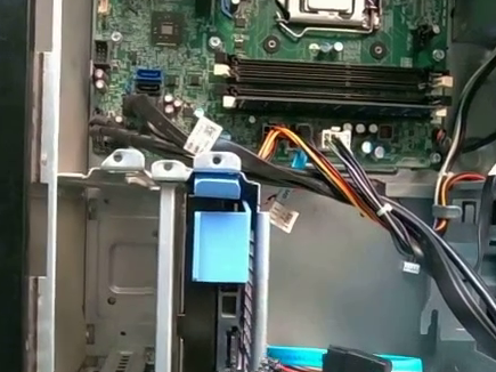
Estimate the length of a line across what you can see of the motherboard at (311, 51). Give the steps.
Physical size ≈ 24.3 cm
Endpoints: (94, 51), (446, 51)
Apparent size = 446 − 94 = 352 px
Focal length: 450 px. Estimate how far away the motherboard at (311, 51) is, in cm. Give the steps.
Distance from the camera = focal length × physical size / apparent size = 450 × 24.3 / 352 = 31.1 cm
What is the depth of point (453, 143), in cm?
30.8
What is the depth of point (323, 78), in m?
0.300
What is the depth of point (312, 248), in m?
0.331
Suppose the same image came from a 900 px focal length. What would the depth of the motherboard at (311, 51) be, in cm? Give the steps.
Distance from the camera = focal length × physical size / apparent size = 900 × 24.3 / 352 = 62.1 cm
